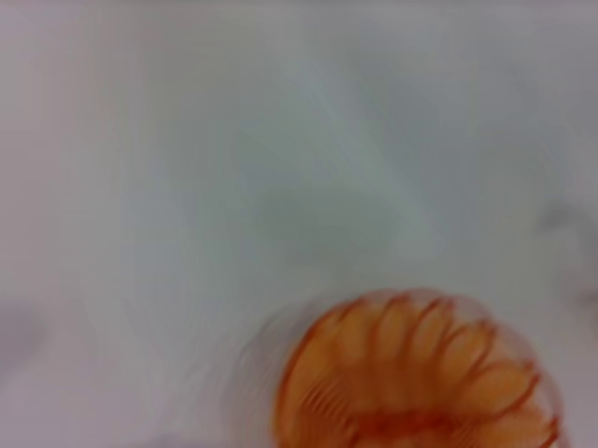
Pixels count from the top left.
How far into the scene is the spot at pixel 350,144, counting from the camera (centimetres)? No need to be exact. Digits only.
42

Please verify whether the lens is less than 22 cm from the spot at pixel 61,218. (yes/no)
no

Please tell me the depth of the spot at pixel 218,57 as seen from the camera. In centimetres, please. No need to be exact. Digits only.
40

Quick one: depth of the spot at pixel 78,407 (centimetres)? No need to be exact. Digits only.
27

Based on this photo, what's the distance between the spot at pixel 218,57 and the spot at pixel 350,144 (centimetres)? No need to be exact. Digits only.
11

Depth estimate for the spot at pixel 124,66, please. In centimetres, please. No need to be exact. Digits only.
36

